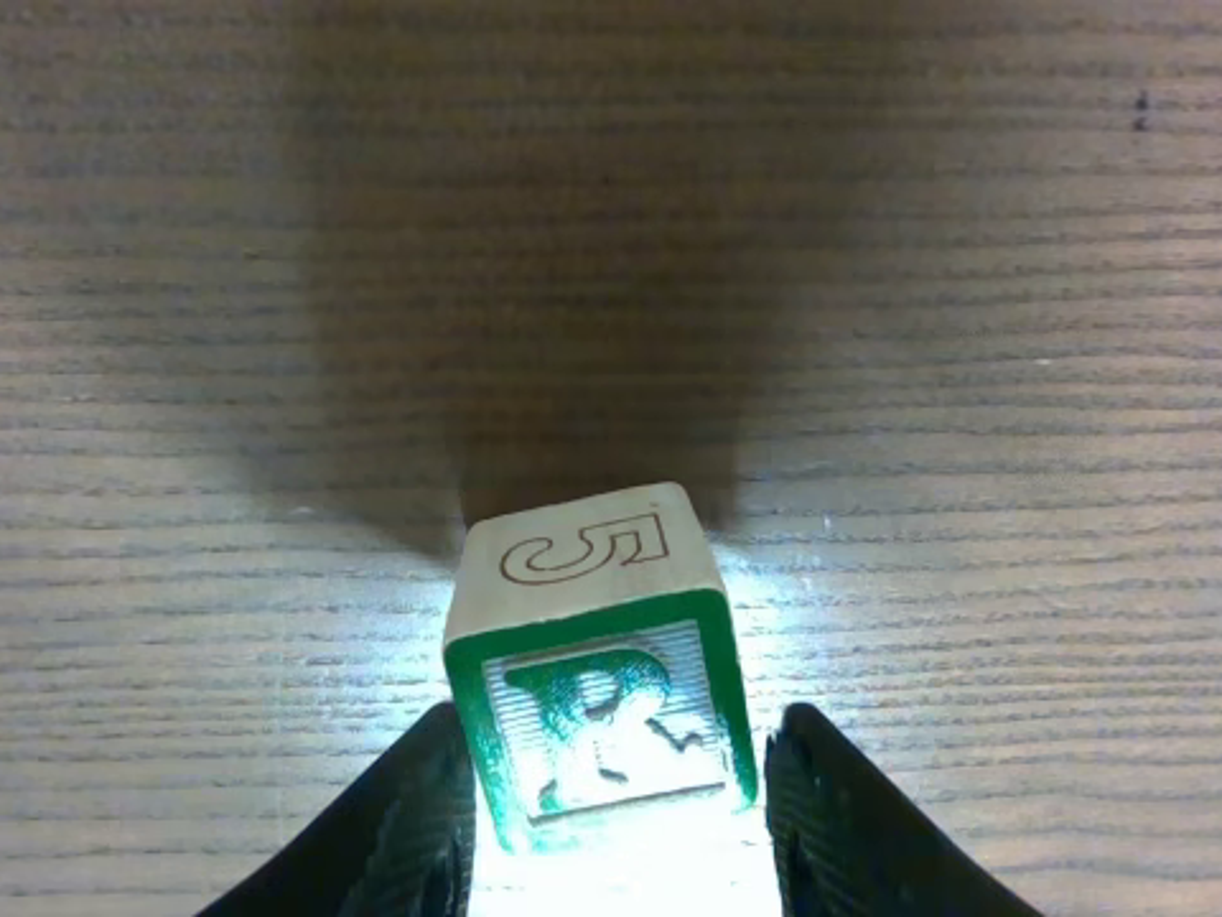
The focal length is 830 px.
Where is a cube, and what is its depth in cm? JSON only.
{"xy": [589, 627], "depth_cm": 8.5}
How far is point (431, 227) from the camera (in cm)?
9.9
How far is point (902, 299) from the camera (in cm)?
10.6
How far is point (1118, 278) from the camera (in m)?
0.107
